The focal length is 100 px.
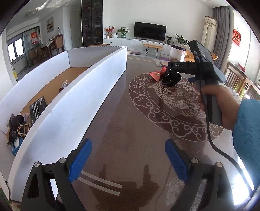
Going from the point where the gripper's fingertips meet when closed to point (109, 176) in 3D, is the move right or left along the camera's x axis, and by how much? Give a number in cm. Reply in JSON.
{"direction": "left", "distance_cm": 2.8}

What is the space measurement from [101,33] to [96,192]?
3.335m

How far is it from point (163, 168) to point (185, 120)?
0.446 ft

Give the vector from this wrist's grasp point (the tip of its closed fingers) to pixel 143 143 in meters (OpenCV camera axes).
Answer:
(0.031, 0.022, 0.046)

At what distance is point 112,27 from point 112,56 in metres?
3.034

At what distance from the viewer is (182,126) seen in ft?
0.676

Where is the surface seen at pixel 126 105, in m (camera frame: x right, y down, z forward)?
(-0.003, -0.016, 0.241)

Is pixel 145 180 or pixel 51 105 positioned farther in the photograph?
pixel 145 180

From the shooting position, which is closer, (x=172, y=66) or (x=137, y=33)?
(x=172, y=66)

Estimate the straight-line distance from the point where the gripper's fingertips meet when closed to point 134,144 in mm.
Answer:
53

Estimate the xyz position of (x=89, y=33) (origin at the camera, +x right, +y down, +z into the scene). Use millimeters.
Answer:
(-1186, -2496, 2236)

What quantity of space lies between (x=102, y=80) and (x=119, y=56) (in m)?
0.118

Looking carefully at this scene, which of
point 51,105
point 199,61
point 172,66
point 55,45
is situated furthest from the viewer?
point 55,45

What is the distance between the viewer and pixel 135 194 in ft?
0.377

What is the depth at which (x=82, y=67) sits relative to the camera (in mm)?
395

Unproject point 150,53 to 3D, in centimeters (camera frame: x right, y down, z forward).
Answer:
(61.0, -157.1, 225.0)

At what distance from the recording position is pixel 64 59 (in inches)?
13.76

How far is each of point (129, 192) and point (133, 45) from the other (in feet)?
9.566

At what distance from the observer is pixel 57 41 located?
2.323 metres

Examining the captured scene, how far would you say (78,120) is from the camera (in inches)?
5.96

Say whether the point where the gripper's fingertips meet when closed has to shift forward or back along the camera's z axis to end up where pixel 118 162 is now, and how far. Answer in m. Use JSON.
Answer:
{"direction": "forward", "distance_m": 0.021}

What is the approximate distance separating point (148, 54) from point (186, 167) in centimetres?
273.6

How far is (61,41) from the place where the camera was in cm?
245.4

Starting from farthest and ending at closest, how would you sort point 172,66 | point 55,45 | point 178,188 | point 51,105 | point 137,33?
1. point 55,45
2. point 137,33
3. point 172,66
4. point 178,188
5. point 51,105

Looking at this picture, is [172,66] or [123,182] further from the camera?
[172,66]

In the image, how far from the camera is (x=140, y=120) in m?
0.214

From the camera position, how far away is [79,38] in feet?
10.094
